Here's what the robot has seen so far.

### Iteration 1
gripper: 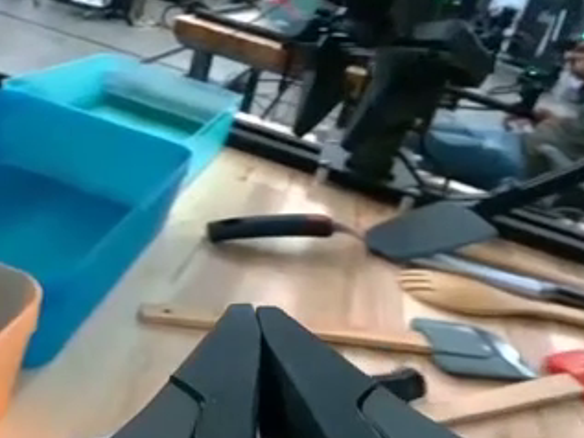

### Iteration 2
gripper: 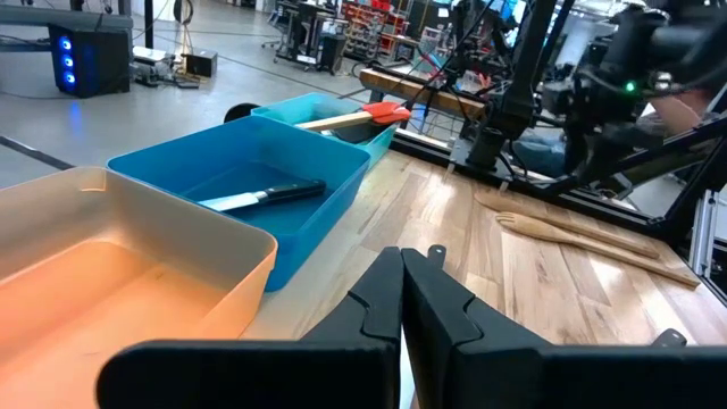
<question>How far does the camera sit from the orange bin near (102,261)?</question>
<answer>30.4 centimetres</answer>
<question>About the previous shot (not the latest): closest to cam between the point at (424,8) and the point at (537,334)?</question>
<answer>the point at (424,8)</answer>
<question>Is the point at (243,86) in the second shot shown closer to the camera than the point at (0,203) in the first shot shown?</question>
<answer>no</answer>
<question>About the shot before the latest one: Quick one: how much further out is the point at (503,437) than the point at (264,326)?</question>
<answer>30.0 centimetres</answer>
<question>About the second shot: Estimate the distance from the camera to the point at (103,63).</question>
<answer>295.1 centimetres</answer>
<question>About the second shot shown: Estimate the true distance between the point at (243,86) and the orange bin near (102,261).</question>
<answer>428.6 centimetres</answer>
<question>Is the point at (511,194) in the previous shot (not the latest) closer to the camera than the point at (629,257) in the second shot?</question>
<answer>no</answer>
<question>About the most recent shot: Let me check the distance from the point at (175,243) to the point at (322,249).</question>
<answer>14.6 centimetres</answer>
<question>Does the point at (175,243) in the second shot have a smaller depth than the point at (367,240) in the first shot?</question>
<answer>yes</answer>
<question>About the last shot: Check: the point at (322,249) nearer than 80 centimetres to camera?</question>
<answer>yes</answer>
